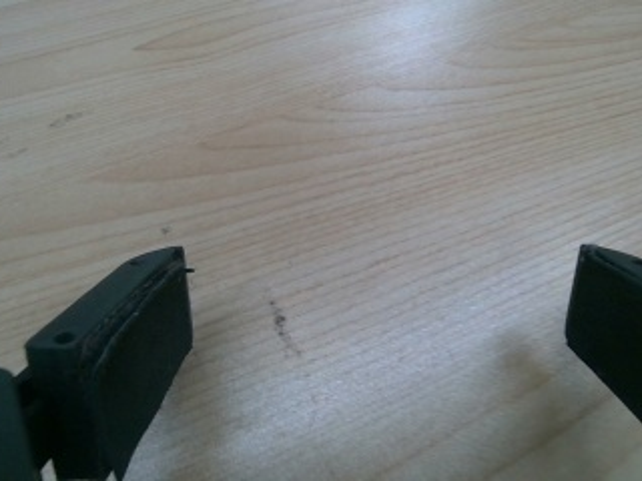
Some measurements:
The spot at (167, 325) has a depth from the camera of 8.1 cm.
Looking through the camera, the spot at (269, 177) is about 13.2 cm away.
The real-world distance between the spot at (167, 325) and the spot at (227, 365) is approximately 2.8 cm.
In this image, the depth of the spot at (171, 349) is roughly 8.3 cm.
Looking through the camera, the spot at (273, 237) is about 12.2 cm away.
